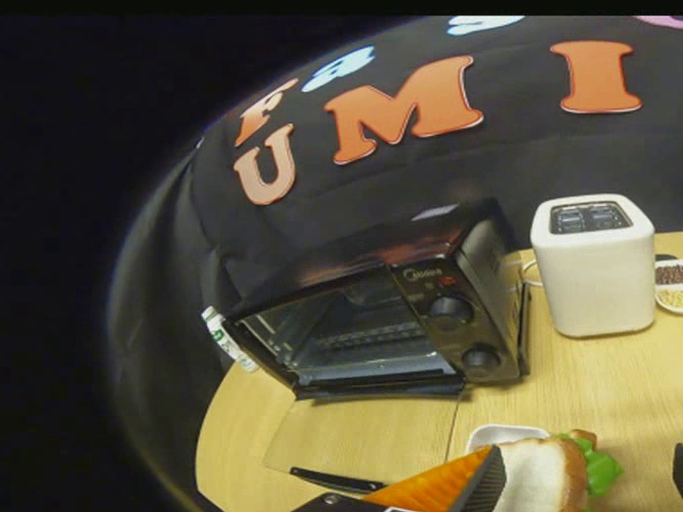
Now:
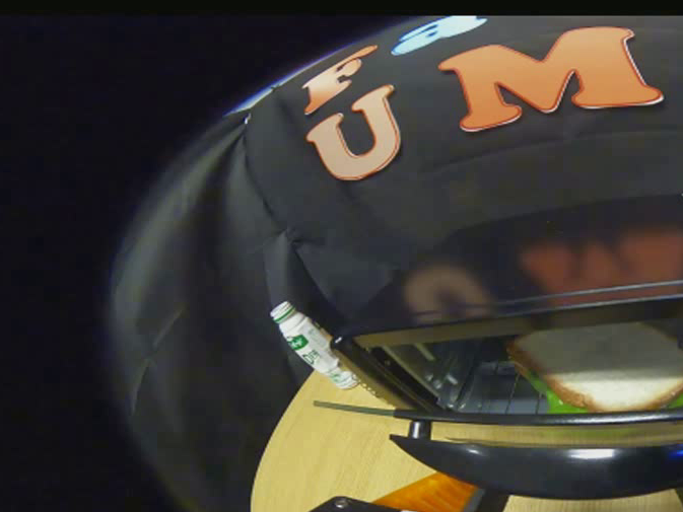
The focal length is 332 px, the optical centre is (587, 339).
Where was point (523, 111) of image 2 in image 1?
[376, 144]
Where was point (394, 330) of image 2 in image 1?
[247, 315]
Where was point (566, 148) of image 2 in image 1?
[408, 171]
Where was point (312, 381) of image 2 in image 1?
[231, 370]
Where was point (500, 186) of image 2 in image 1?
[363, 205]
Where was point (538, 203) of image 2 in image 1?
[391, 217]
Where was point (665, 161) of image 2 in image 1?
[486, 173]
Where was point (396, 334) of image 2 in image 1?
[248, 317]
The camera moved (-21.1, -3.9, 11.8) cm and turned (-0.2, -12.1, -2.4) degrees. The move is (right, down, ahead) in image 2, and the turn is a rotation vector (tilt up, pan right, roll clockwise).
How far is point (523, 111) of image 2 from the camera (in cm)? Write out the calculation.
Same point in image 1: (376, 144)
Lens distortion: too large to triangulate
Depth ≈ 45.1 cm
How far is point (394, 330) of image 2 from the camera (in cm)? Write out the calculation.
Same point in image 1: (247, 315)
Lens distortion: too large to triangulate
Depth ≈ 17.0 cm
